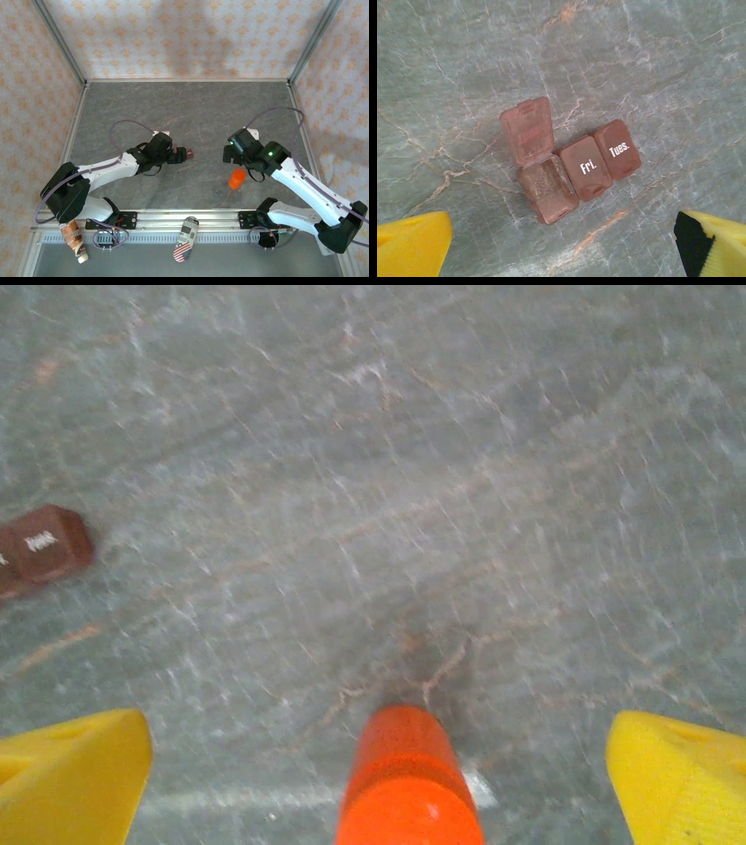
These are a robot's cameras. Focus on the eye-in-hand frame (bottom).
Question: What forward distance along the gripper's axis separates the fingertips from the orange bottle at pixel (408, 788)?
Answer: 3.4 cm ahead.

